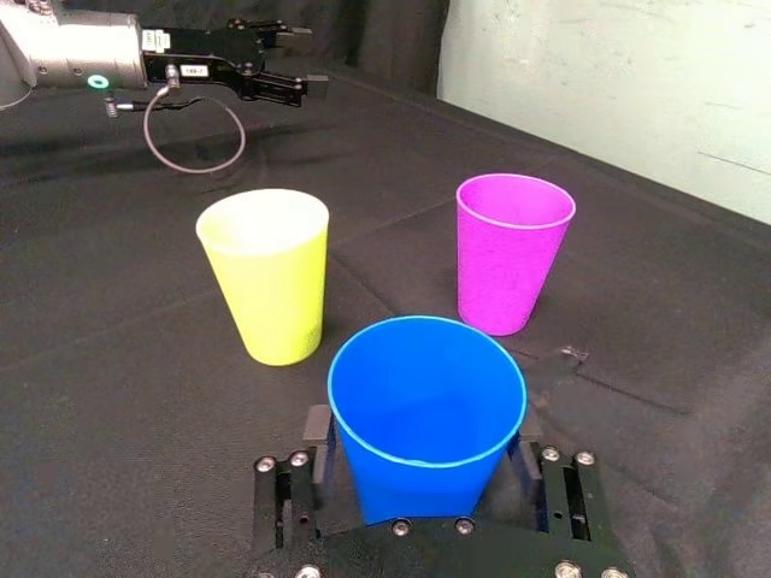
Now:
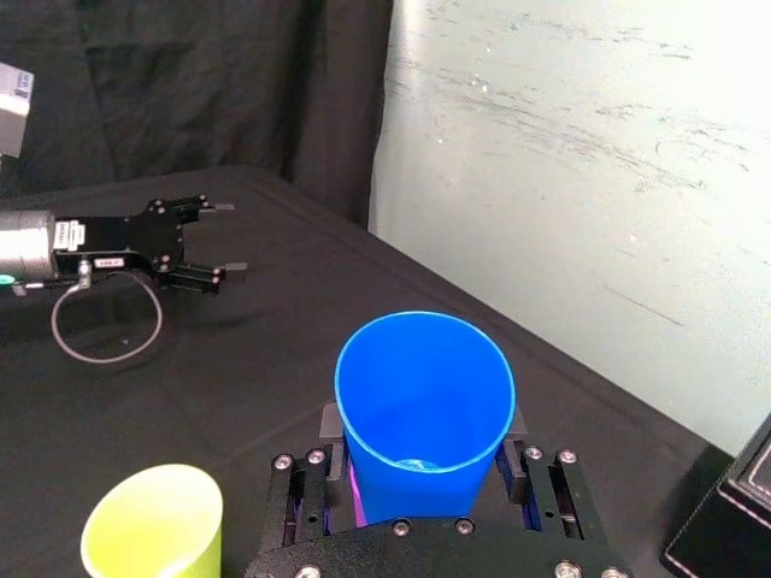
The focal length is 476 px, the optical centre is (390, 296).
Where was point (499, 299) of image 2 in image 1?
hidden
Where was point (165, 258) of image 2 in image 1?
[248, 64]
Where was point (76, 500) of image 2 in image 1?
[176, 272]
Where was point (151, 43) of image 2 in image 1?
out of view
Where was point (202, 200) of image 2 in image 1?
[280, 24]
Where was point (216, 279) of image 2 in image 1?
[298, 87]
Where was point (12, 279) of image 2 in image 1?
[107, 83]
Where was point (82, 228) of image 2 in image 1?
[167, 36]
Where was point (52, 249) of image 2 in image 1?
[141, 51]
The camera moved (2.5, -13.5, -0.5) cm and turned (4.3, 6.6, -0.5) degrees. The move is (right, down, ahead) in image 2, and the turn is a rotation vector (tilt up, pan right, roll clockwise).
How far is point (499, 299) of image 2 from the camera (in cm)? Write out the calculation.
Match in image 1: hidden, so can't triangulate
Depth: about 90.9 cm
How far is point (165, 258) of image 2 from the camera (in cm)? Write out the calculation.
Match in image 1: (248, 64)
Lens distortion: small
With the camera's turn undone = (248, 64) rotated by (-4.3, -6.6, 0.5) degrees = (194, 97)
Parallax in y = 97 - 258 = -161 px
Pixels from centre = 97 - 296 = -199 px
Depth = (focal length * move down - pixels from centre * move ahead) / parallax = (476 * (-13.5) - (-199) * (-0.5)) / (-161) = (-6426 - 99.5) / (-161) = -6525.5 / (-161) = 40.5 cm
